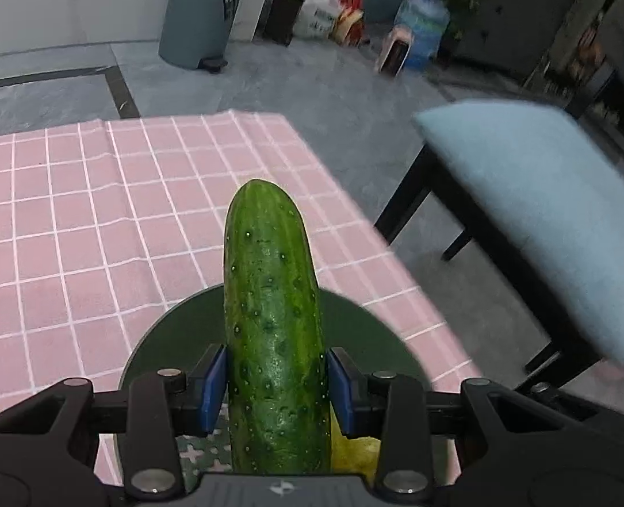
The surface at x=195, y=194 appears at a camera distance of 402 mm.
The surface at x=527, y=95 appears at a camera distance of 2832 mm.
The surface at x=428, y=226 appears at a camera distance of 1191 mm.
The surface at x=113, y=267 appears at a camera distance of 318 mm.
The surface at x=125, y=19 appears at a camera distance of 1263 mm.
